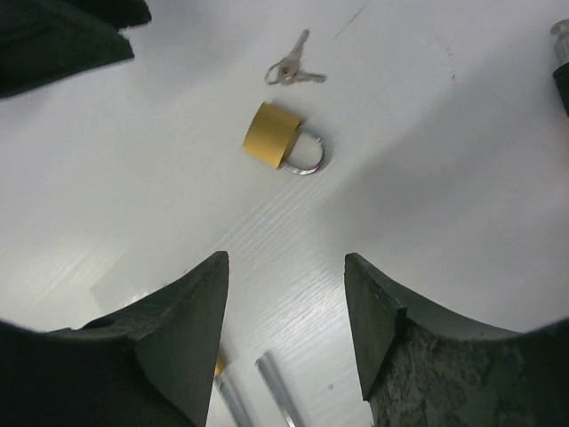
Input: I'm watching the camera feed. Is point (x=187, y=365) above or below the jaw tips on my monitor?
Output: Below
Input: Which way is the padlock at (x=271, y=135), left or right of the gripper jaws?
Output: Left
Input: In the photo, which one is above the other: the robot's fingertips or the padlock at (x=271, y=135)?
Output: The padlock at (x=271, y=135)
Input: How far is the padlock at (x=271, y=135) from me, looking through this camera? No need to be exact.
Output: About 233 millimeters
